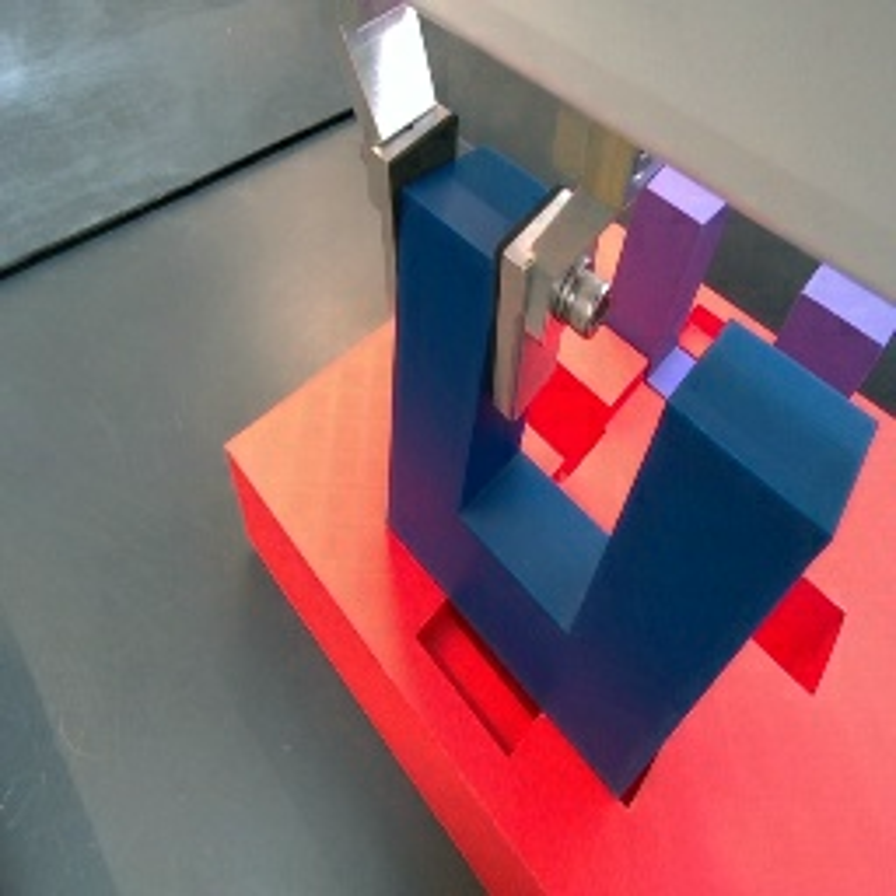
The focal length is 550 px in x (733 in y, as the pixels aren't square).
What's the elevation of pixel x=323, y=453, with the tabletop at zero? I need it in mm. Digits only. 53
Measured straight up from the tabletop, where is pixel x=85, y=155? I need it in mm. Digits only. 29
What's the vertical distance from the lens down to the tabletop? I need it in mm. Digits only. 222
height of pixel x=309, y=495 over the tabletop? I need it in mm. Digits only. 53
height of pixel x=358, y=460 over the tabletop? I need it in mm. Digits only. 53
